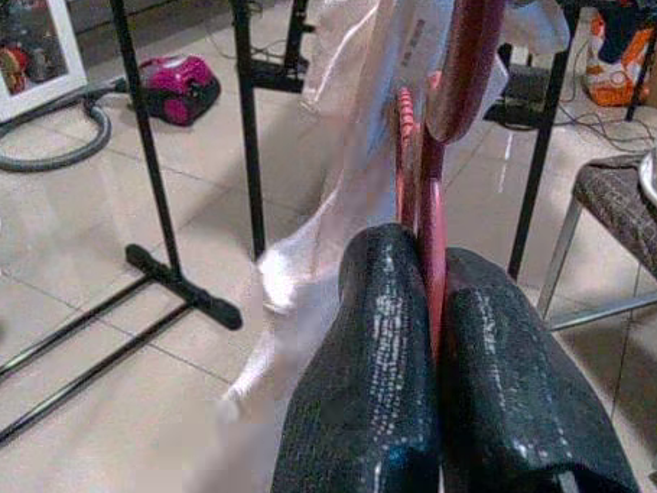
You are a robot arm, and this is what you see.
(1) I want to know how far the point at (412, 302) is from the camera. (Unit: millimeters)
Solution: 71 mm
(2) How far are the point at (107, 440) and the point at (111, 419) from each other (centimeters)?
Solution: 3.9 cm
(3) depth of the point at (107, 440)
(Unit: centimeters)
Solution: 101.8 cm
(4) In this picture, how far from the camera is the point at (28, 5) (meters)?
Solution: 1.682 m
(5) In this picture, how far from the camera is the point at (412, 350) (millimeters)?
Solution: 64 mm
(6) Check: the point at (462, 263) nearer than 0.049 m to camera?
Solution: no
